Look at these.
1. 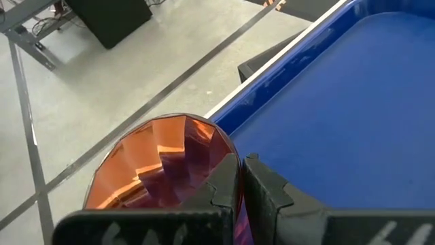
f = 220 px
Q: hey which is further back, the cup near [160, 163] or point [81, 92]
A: I think point [81, 92].
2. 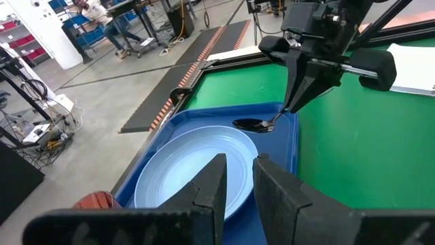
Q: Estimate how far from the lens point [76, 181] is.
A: Depth: 208 centimetres.
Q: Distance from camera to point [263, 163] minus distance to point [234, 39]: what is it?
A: That's about -328 centimetres.
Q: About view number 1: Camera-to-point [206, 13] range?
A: It's roughly 210 centimetres from the lens.
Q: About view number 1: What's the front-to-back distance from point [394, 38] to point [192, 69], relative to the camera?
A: It's 145 centimetres deeper.
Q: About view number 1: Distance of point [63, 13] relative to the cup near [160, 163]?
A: Just about 306 centimetres.
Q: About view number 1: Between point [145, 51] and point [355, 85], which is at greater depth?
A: Point [145, 51] is further.
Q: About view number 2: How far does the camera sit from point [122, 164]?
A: That's 204 centimetres.
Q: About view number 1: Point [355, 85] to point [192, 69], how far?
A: roughly 157 centimetres
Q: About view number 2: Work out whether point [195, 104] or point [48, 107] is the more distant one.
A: Probably point [48, 107].
